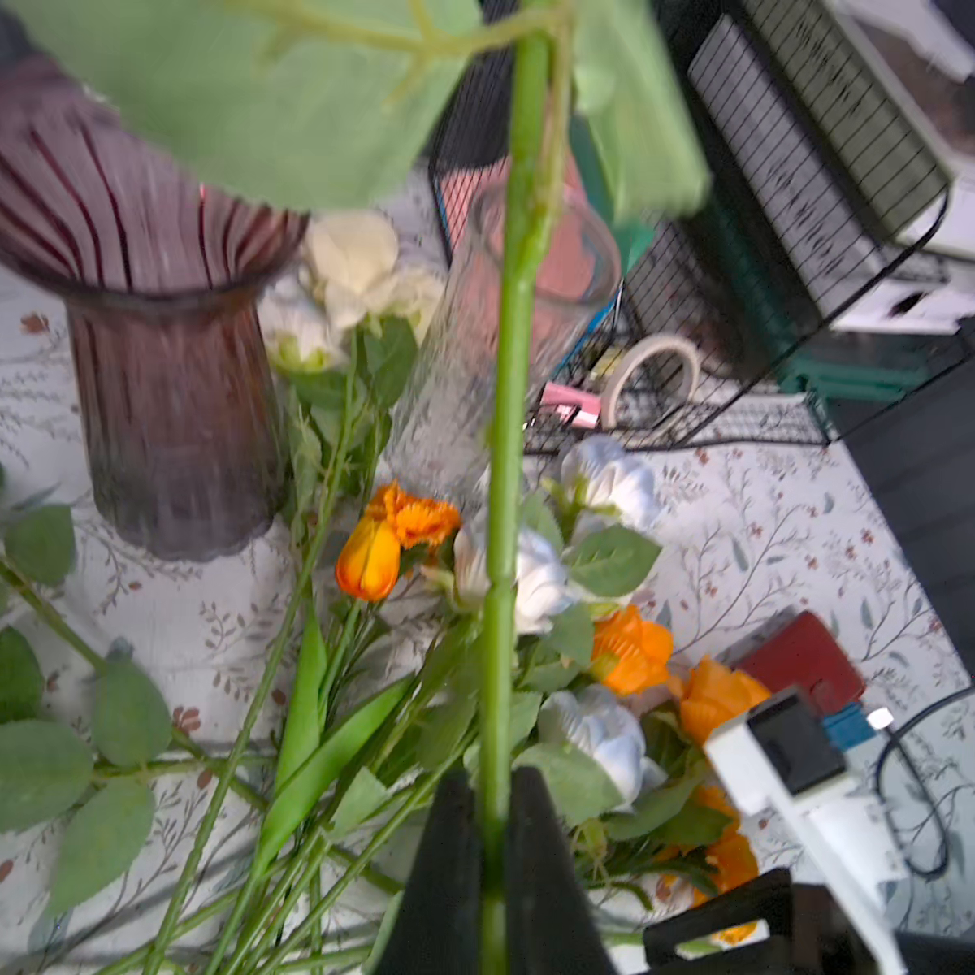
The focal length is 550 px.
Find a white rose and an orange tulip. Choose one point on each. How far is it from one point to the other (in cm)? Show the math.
White rose: at (584, 719), depth ≈ 30.0 cm
Orange tulip: at (725, 692), depth ≈ 35.0 cm
Offset across the image ≈ 10.0 cm
Depth offset = 35.0 - 30.0 = 5.0 cm
Straight-line distance = √(offset across the image² + depth offset²) = √(10.0² + 5.0²) = 11.2 cm
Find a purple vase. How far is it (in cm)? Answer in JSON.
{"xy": [156, 255], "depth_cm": 20.9}
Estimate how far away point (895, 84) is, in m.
0.343
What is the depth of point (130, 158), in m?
0.189
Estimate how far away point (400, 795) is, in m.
0.280
